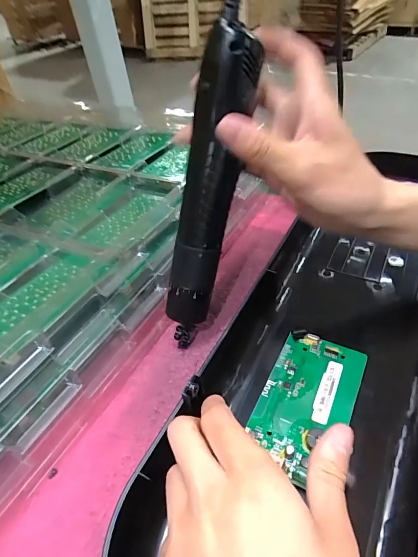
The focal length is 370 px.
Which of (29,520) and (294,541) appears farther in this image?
(29,520)

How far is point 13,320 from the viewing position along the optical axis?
268mm

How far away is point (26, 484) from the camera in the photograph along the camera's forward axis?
0.237 m

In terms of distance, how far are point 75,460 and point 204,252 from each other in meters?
0.163

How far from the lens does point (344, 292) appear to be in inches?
15.27

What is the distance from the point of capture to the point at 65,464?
24.5 centimetres

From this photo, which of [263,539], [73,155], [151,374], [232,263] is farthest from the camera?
[73,155]

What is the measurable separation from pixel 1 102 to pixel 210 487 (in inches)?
39.48

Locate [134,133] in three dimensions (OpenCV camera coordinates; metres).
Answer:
(-0.096, -0.190, 0.483)

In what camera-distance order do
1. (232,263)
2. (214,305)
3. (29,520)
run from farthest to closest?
(232,263), (214,305), (29,520)

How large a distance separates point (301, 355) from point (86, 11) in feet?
1.815

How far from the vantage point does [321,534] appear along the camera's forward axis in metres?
0.149

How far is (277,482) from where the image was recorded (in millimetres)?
160

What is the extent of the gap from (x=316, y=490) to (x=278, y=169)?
17.6 cm

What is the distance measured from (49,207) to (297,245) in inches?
10.00

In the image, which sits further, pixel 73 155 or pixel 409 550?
pixel 73 155

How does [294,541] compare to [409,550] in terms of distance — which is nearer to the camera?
[294,541]

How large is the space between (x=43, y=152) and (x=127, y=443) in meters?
0.370

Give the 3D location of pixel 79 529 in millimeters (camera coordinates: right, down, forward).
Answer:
(-75, 146, 217)

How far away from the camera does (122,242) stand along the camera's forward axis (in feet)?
1.050

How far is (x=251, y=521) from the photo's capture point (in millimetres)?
146

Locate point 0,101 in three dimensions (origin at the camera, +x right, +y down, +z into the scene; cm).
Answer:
(-48.4, -41.2, 88.2)

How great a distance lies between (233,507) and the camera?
15.3 cm
